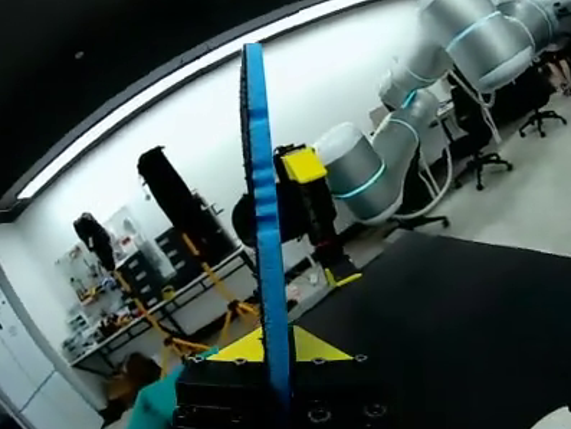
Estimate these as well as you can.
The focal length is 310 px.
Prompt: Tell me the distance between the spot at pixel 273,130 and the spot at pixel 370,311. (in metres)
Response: It's about 2.77 meters.

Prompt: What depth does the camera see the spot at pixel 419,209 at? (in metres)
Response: It's roughly 2.37 meters from the lens.

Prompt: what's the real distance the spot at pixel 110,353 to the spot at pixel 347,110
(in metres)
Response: Straight line: 4.11 meters.

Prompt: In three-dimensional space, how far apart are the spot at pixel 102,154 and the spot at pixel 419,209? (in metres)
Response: Around 3.26 meters, point to point.

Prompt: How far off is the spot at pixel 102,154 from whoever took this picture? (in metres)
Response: 2.91 meters from the camera.

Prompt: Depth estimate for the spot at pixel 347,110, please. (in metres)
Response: 3.38 meters, roughly.

